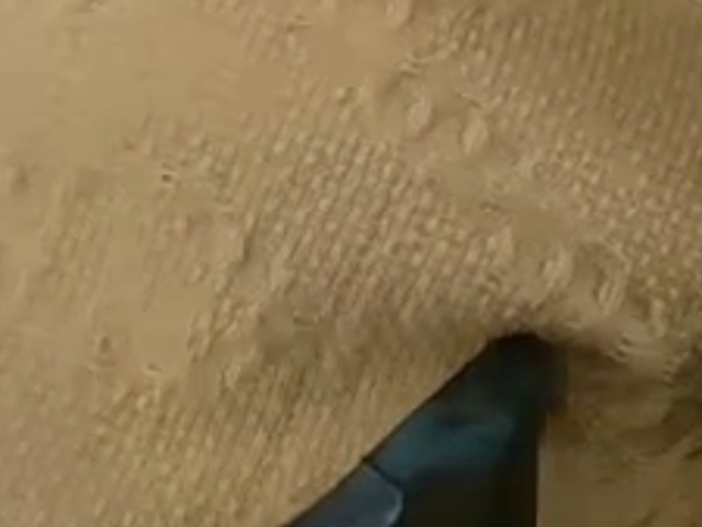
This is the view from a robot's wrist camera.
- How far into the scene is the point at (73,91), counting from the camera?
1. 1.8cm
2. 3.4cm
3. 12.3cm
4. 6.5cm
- 3
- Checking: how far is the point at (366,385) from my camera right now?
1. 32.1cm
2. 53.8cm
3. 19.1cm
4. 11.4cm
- 4
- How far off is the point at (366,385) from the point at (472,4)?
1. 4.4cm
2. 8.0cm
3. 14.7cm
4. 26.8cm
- 1
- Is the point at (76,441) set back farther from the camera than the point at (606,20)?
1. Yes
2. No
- 1
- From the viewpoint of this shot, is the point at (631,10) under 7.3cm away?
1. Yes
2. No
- 2
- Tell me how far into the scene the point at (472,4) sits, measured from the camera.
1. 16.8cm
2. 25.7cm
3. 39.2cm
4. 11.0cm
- 4
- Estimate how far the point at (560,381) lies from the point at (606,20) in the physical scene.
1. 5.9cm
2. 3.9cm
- 2
